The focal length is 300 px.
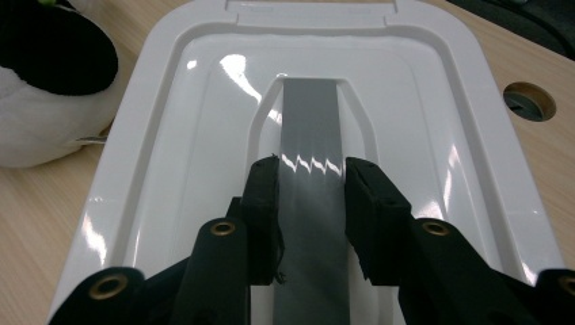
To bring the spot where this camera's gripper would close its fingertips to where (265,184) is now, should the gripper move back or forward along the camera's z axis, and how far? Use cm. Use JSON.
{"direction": "back", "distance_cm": 2.4}

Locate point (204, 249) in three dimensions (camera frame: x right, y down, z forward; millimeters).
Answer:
(-18, 19, 64)

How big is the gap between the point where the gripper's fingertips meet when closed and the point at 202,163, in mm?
86

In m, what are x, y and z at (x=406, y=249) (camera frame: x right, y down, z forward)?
(0.030, 0.022, 0.074)

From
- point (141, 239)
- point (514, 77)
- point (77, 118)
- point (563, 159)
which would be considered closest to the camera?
point (141, 239)

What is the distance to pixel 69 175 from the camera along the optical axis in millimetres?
262

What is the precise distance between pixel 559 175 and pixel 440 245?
0.933ft

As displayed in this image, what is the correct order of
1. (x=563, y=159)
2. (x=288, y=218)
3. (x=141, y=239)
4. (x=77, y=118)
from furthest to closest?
(x=563, y=159) → (x=77, y=118) → (x=141, y=239) → (x=288, y=218)

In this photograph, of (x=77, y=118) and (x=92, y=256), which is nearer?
(x=92, y=256)

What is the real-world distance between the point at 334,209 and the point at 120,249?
4.01 inches

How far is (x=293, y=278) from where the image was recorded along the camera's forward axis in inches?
3.66

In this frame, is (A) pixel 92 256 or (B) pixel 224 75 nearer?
(A) pixel 92 256

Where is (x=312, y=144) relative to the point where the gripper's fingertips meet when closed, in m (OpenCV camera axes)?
(0.003, -0.015, 0.023)

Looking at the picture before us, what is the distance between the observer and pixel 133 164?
163 millimetres

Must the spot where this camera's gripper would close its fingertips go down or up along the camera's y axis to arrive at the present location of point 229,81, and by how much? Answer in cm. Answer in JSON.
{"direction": "up", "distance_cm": 6.1}

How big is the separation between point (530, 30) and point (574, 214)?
1.392 metres

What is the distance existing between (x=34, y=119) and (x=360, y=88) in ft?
0.774

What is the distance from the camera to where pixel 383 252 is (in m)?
0.078

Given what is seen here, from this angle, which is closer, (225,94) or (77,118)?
(225,94)

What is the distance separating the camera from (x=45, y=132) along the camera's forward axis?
0.224 metres

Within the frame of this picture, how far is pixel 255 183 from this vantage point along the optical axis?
0.089 metres

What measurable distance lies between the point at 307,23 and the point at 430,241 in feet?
0.611

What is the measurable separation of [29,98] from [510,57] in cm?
45.0

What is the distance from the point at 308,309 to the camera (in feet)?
0.291

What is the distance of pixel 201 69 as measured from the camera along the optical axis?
0.201 meters

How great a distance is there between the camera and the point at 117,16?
351mm

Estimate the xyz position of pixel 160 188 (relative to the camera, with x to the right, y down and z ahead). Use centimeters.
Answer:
(-7.2, 1.5, 16.8)
